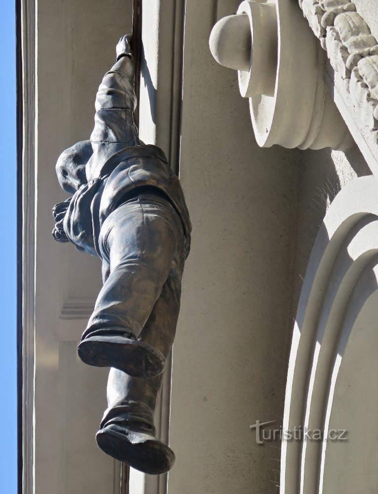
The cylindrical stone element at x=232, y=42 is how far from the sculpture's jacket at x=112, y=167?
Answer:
2.5 ft or so.
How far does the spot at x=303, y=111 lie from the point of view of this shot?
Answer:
The camera is 11.1 ft from the spot at x=303, y=111.
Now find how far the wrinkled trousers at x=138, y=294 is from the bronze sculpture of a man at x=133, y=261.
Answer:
Roughly 0.5 ft.
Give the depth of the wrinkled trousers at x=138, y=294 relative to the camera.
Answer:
Maybe 10.3 ft.
